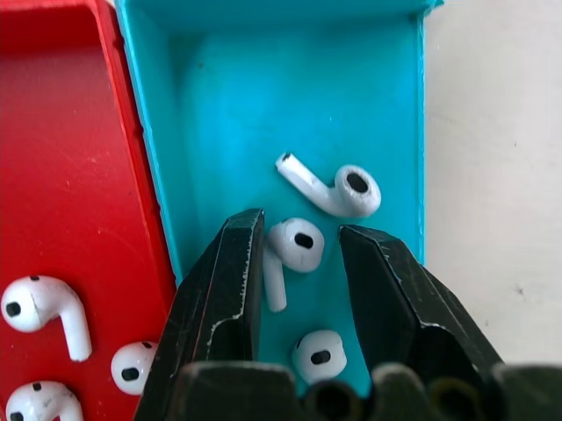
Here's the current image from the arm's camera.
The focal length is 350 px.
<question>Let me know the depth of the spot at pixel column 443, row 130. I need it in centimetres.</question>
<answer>roughly 10.4 cm</answer>
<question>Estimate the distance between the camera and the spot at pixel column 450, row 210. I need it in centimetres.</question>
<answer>roughly 11.0 cm</answer>
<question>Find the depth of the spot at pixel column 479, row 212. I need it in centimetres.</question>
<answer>roughly 11.1 cm</answer>
